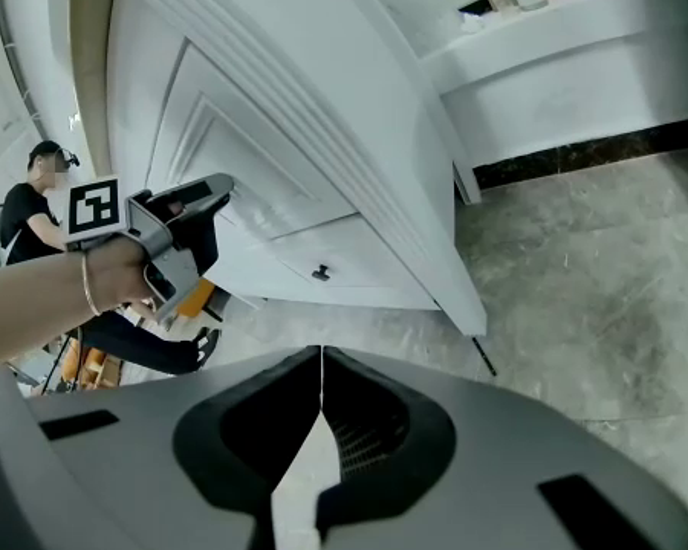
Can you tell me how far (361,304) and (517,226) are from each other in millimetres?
450

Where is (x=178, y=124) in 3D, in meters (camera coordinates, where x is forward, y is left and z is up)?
(0.175, 0.175, 0.153)

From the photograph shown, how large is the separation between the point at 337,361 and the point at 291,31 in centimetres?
20.5

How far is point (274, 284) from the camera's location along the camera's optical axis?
0.632 m

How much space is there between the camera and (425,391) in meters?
0.075

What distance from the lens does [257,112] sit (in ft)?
0.484

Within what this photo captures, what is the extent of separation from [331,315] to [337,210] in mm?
584

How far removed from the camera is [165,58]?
105 mm

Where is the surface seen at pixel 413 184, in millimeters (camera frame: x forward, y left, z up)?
(220, -73, 91)

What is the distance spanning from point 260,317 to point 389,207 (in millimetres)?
971

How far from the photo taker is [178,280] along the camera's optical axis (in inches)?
7.74

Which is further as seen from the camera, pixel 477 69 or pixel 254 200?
pixel 477 69

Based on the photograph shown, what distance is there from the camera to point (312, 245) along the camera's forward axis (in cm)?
33.5

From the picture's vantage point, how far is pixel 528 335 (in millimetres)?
422

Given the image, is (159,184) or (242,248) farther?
(242,248)

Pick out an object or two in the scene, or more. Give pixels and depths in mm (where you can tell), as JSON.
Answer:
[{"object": "small dark knob", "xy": [320, 275], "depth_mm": 394}, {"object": "white counter", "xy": [575, 38]}]

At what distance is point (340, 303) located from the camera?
0.572 meters

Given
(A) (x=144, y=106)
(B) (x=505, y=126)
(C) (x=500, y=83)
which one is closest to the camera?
(A) (x=144, y=106)
